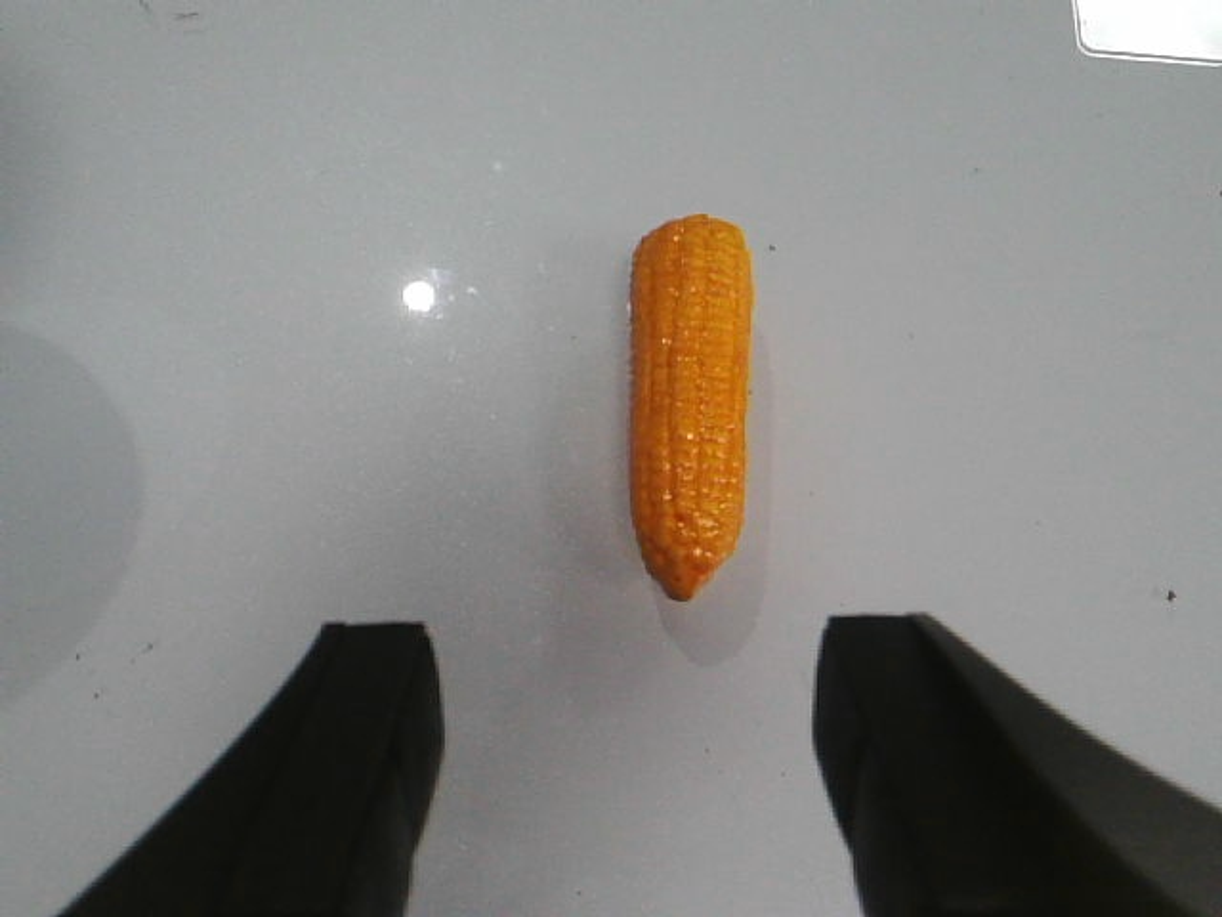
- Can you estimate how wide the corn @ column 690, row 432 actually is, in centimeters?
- Something like 3.9 cm.
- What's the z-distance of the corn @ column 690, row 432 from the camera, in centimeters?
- Close to 30.1 cm.
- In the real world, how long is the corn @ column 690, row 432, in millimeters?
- Approximately 132 mm.
